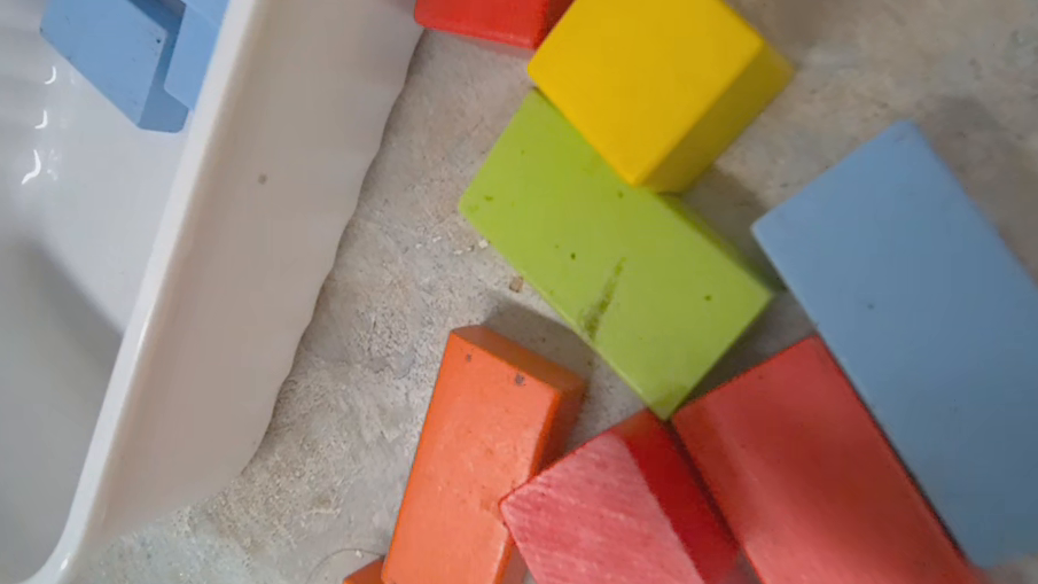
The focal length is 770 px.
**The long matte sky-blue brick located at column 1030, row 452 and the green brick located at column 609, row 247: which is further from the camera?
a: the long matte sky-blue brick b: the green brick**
b

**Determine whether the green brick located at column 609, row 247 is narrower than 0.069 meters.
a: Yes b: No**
a

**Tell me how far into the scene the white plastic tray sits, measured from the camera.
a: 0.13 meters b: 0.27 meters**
b

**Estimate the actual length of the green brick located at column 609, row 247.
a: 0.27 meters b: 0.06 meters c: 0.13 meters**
b

